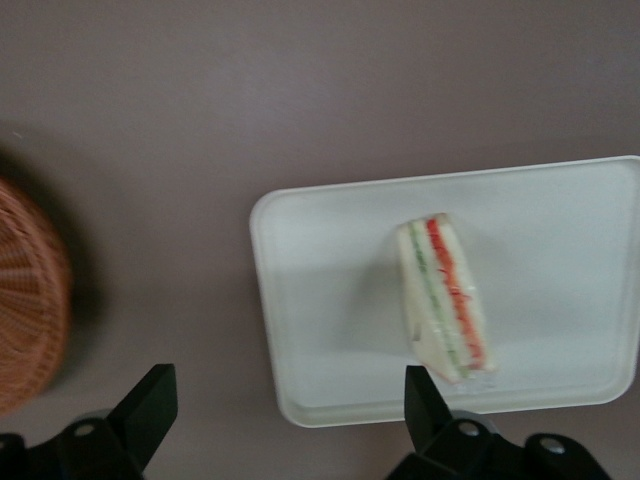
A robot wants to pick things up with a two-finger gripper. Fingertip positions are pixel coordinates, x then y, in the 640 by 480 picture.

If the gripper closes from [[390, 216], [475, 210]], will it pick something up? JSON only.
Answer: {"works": false, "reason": "misses"}

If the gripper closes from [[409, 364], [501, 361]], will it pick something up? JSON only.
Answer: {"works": true}

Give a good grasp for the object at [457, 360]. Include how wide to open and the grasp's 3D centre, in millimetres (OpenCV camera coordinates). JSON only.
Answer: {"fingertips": [[410, 352], [506, 322]], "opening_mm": 81, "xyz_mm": [111, 76, 319]}

